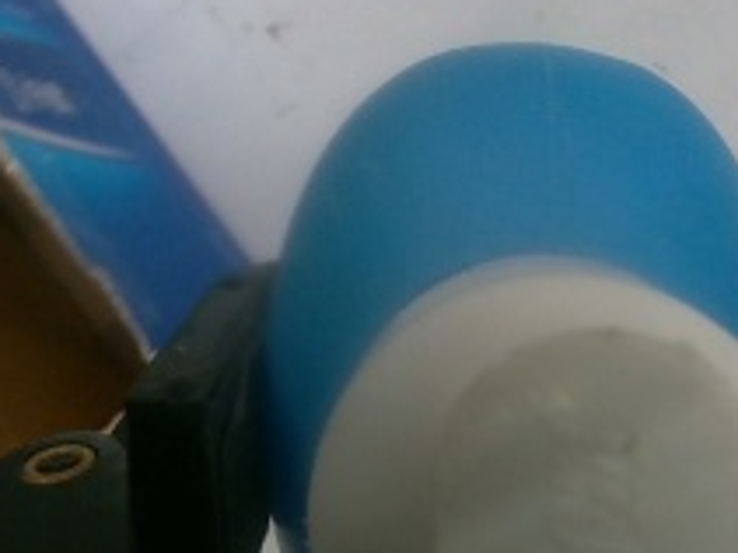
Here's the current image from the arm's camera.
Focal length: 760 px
Straight-line distance, the spot at pixel 85,169 to the spot at pixel 85,341, in centimetres?
Answer:
~14.5 centimeters
What's the depth of the spot at pixel 64,488 in this frame, in centimetres?
Answer:
~6.8 centimeters
At what distance from the camera does the spot at pixel 47,159 appear, in centimetres?
Answer:
~27.8 centimeters
checking depth order, the spot at pixel 85,341 or the spot at pixel 211,467 nearer the camera?
Answer:
the spot at pixel 211,467
How far back from the lens is the spot at pixel 117,334, in centimetres?
Answer:
~43.8 centimeters
distance from the spot at pixel 64,488 to the spot at pixel 47,159, in centimetres?
Answer:
~23.6 centimeters
Guess how far the spot at pixel 85,169 is from the lens. Use centimetres.
Answer:
~30.1 centimeters
What's the range from the camera to the spot at pixel 103,488, in centimetres?
Answer:
~6.8 centimeters
